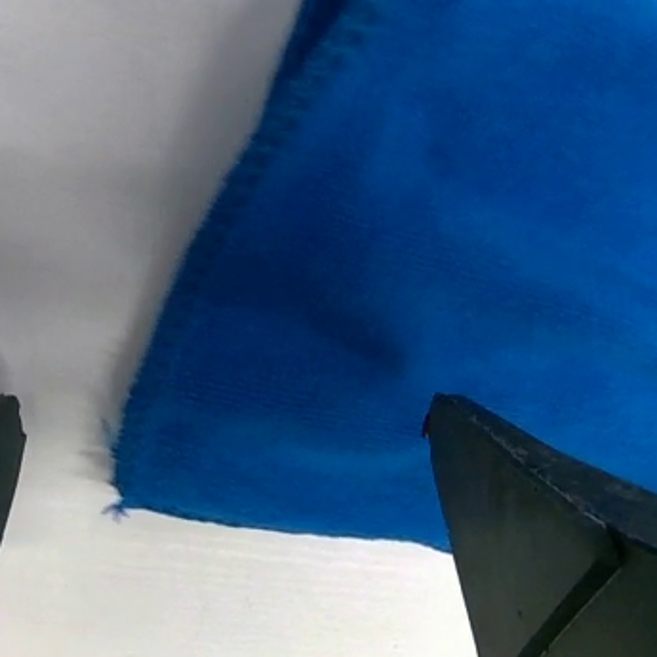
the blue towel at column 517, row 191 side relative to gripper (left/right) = right
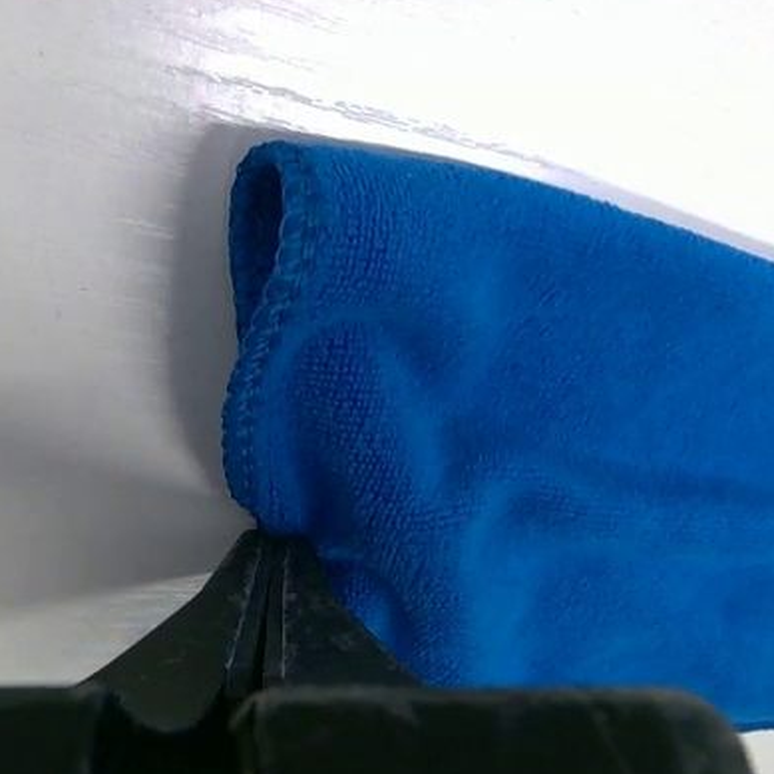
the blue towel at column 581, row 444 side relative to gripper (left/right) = right
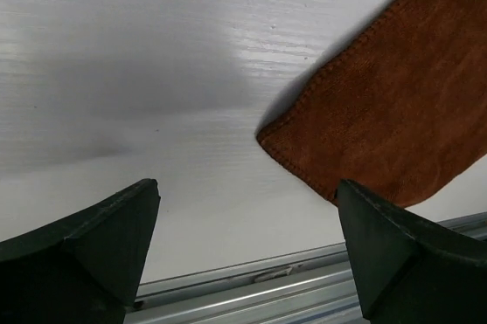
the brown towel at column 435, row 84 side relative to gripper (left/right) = right
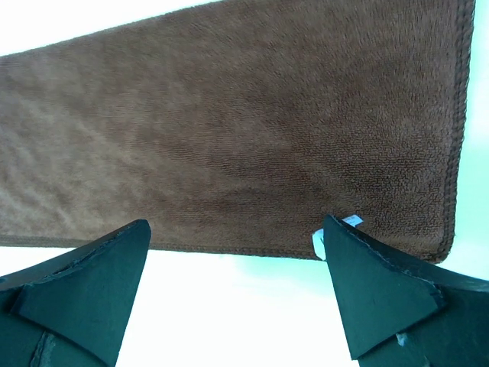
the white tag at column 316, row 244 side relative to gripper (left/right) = right
